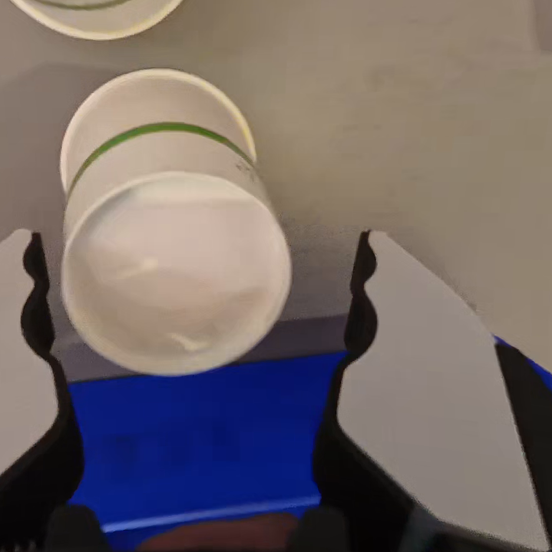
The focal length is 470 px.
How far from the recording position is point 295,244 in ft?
0.84

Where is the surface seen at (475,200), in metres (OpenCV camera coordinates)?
(0.101, -0.041, 0.272)

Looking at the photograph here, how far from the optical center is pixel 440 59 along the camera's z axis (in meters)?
0.23

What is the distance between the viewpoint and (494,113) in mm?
250

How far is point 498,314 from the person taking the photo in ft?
1.04

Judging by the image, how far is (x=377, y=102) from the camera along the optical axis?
0.23m

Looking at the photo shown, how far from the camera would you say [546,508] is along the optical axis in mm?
68

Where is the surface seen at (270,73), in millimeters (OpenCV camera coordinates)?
(-5, -90, 210)

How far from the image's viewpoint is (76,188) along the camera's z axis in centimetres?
13.3

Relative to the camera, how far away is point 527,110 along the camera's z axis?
0.25 m

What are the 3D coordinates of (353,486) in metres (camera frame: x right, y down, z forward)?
(0.010, 0.030, 0.072)

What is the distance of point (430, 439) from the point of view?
75 mm
